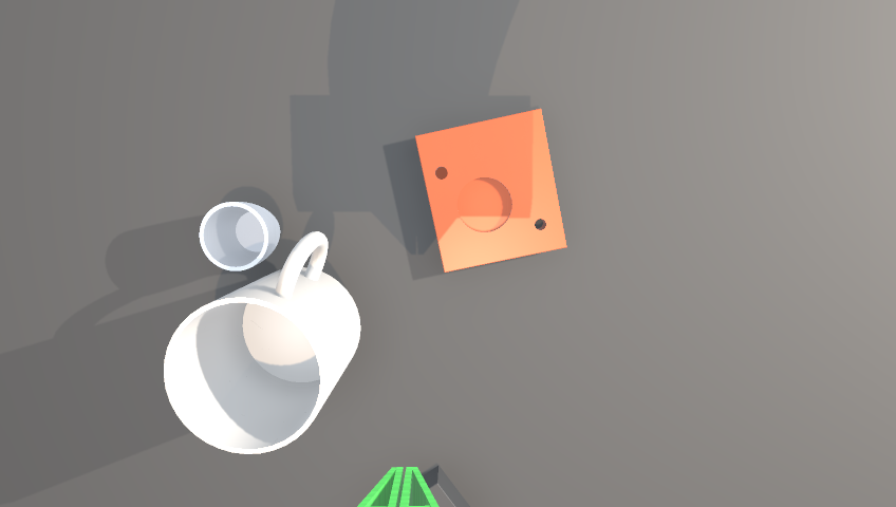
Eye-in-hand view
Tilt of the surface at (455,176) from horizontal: 0°
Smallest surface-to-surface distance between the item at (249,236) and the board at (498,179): 10.7 centimeters
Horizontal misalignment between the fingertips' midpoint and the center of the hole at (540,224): 9.5 centimeters
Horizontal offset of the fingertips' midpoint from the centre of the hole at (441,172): 9.7 centimeters
